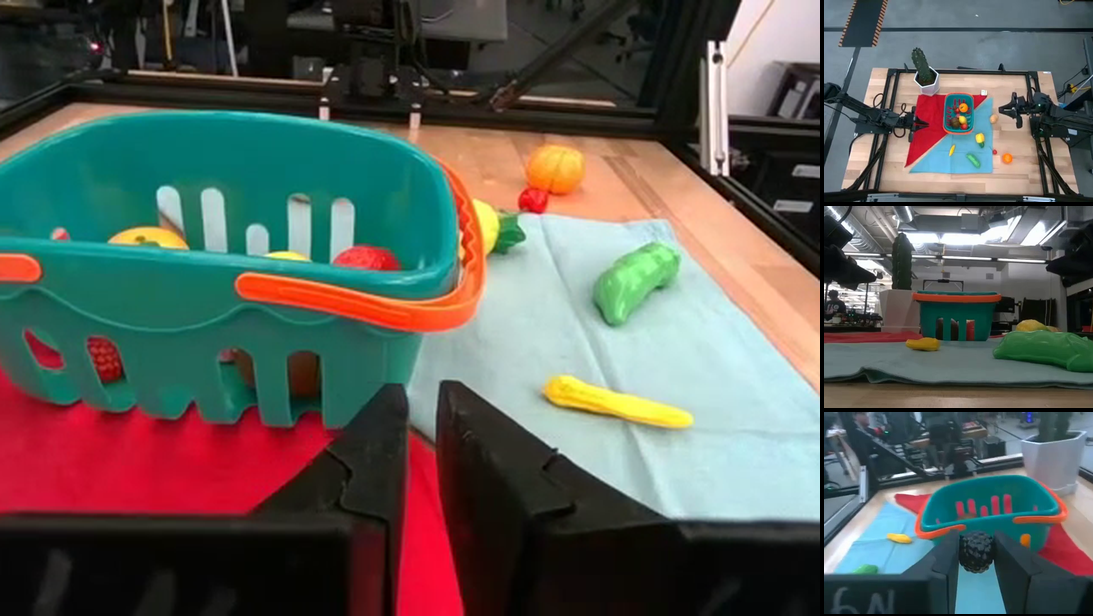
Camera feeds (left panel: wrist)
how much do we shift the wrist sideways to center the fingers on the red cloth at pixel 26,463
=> From here, 15.8 cm left.
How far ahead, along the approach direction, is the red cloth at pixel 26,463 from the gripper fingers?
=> Roughly 10.1 cm.
